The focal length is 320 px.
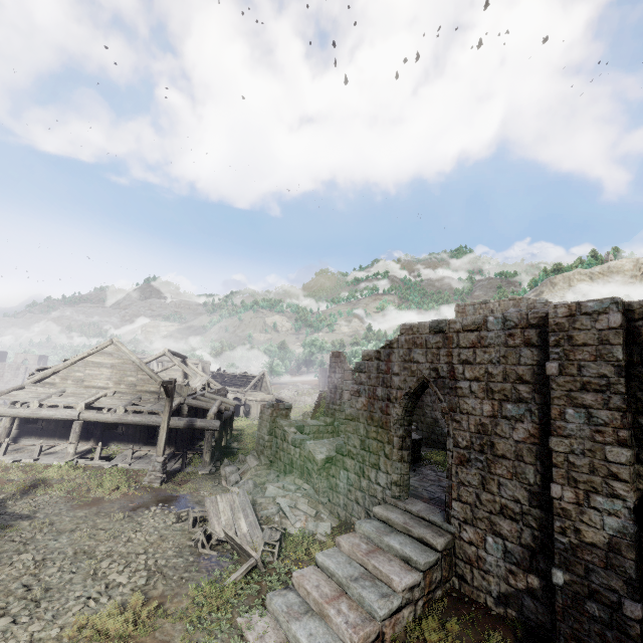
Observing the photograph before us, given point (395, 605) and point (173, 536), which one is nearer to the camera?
point (395, 605)

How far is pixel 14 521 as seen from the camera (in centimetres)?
1052

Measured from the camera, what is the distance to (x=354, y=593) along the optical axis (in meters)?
7.59

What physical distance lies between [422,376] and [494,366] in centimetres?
232

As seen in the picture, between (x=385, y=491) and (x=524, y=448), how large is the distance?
193 inches

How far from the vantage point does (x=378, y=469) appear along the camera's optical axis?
1128cm

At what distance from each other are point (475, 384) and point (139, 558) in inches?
427

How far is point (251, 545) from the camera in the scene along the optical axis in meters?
10.1

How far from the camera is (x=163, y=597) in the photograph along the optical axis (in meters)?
7.82

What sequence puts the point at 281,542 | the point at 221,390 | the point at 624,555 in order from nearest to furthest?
the point at 624,555 < the point at 281,542 < the point at 221,390

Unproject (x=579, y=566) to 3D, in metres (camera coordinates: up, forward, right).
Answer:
(-4.93, 6.48, 5.19)

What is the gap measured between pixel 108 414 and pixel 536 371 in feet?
63.1

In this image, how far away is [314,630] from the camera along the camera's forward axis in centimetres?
691

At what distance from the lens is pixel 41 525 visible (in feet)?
33.8

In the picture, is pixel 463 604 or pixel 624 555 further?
pixel 463 604

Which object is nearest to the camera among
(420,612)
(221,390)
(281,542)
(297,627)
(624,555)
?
(624,555)

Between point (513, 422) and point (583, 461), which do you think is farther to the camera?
point (513, 422)

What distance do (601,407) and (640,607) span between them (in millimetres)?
3441

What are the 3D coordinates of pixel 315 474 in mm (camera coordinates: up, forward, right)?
(-6184, 12977, -223)

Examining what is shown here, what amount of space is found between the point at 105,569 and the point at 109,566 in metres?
0.30

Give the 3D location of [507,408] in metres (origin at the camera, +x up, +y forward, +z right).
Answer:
(-2.26, 8.35, 4.84)

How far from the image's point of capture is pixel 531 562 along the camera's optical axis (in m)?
7.40

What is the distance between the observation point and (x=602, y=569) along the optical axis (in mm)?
6207
